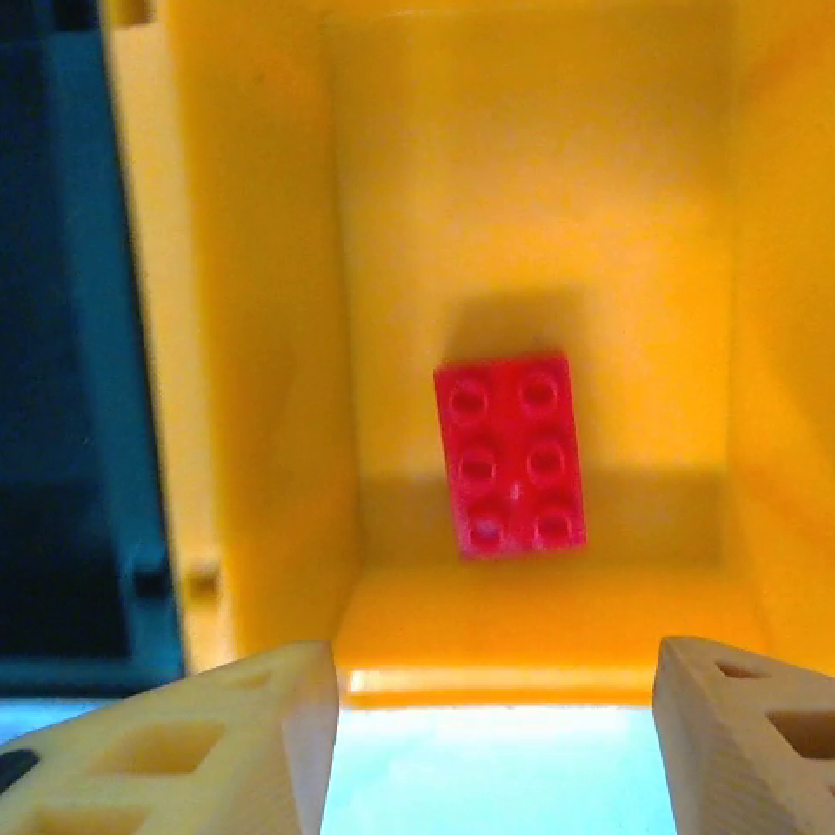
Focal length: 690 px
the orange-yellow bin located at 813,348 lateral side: right
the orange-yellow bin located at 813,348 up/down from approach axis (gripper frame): up: 1 in
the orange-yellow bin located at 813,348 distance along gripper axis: 2 in
